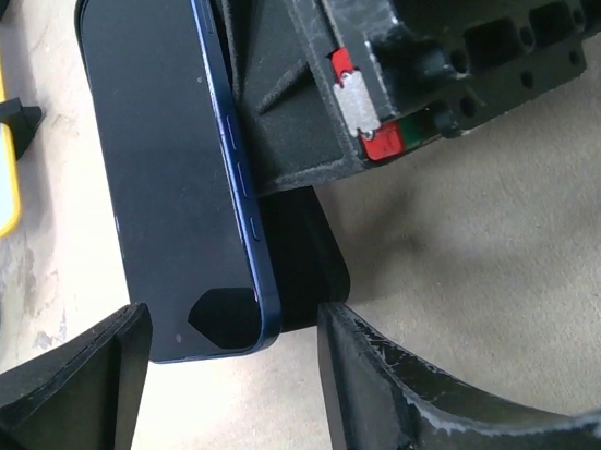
the phone at (163, 175) vs the spot at (295, 114), which is further away
The phone at (163, 175)
Along the viewing direction, how far away is the spot at (422, 406)?
About 68 mm
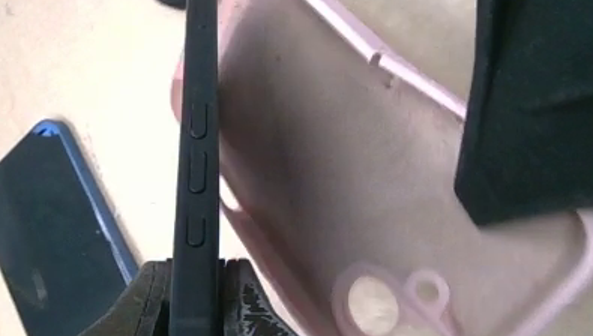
the black phone at (198, 141) vs the spot at (368, 125), which is further away
The spot at (368, 125)
Along the viewing direction, how far away is the spot at (557, 159)?
About 129 mm
